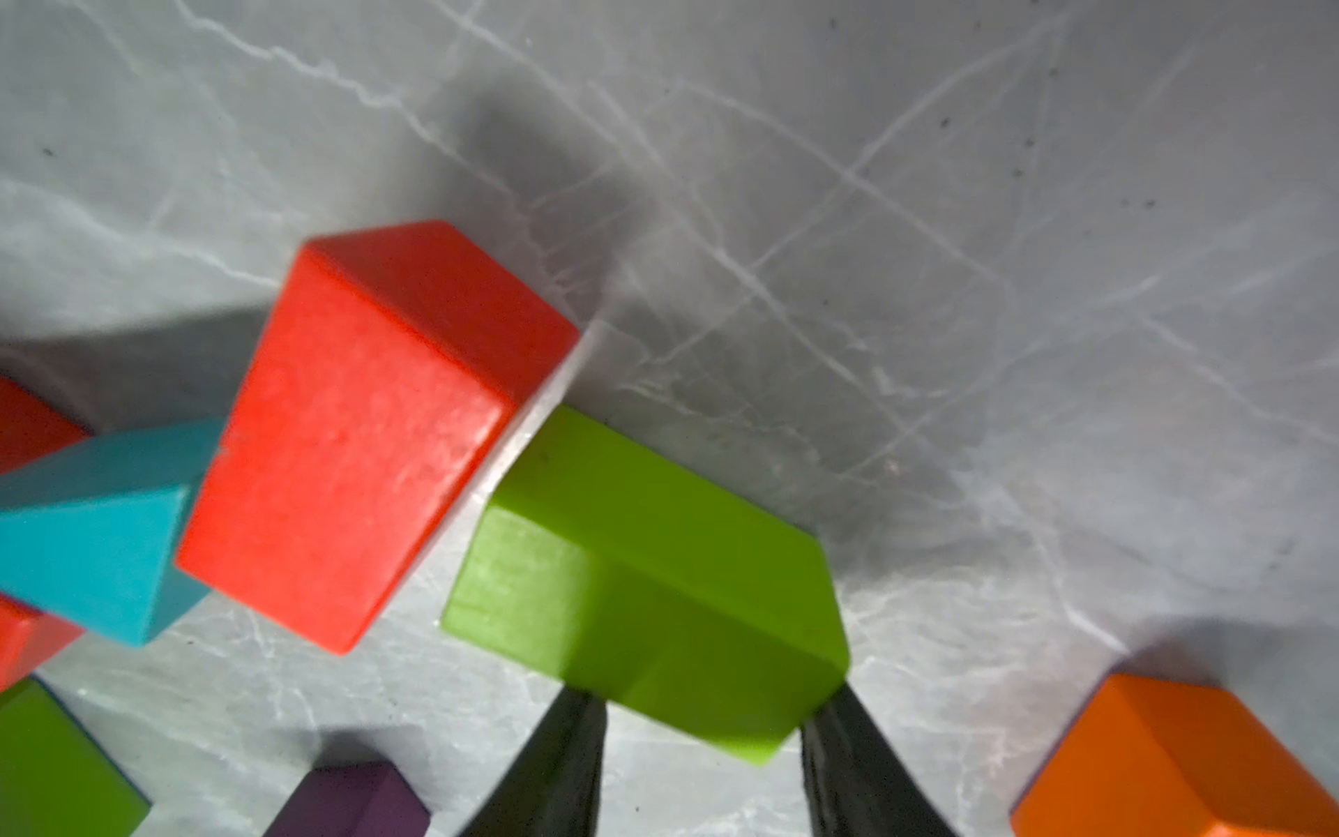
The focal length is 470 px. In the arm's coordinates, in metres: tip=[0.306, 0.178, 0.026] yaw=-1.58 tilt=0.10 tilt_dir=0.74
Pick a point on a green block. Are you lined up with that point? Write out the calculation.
Green block: at (634, 582)
Going straight down, the gripper lands at: (684, 678)
Error right in the picture ~ -0.007 m
Error up in the picture ~ 0.033 m
Picture right, in the arm's axes = (cos(yaw), sin(yaw)) = (cos(-1.58), sin(-1.58)) = (-0.009, -1.000)
Picture up, in the arm's axes = (-sin(yaw), cos(yaw)) = (1.000, -0.009)
Move = error right * picture right + error up * picture up = -0.007 * (-0.009, -1.000) + 0.033 * (1.000, -0.009) = (0.033, 0.007) m
New position = tip + move = (0.306, 0.178) + (0.033, 0.007) = (0.339, 0.185) m
Length of the move = sqrt(0.033**2 + 0.007**2) = 0.034 m
Lined up (within 0.02 m)? 0.034 >= 0.02, so no
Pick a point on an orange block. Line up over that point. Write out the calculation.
Orange block: at (1169, 762)
Going straight down, the gripper lands at: (684, 678)
Error right in the picture ~ 0.099 m
Error up in the picture ~ -0.015 m
Picture right, in the arm's axes = (cos(yaw), sin(yaw)) = (cos(-1.58), sin(-1.58)) = (-0.009, -1.000)
Picture up, in the arm's axes = (-sin(yaw), cos(yaw)) = (1.000, -0.009)
Move = error right * picture right + error up * picture up = 0.099 * (-0.009, -1.000) + (-0.015) * (1.000, -0.009) = (-0.016, -0.099) m
New position = tip + move = (0.306, 0.178) + (-0.016, -0.099) = (0.290, 0.079) m
Length of the move = sqrt((-0.016)**2 + (-0.099)**2) = 0.100 m
Lined up before moving (within 0.02 m)? 0.100 >= 0.02, so no
